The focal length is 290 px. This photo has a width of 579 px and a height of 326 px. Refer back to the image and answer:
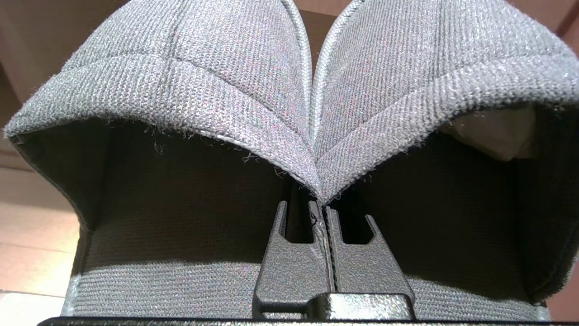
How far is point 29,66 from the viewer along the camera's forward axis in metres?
0.735

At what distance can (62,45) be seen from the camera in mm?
817

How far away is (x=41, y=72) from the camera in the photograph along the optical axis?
76.8 cm

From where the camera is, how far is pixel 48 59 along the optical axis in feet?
2.576
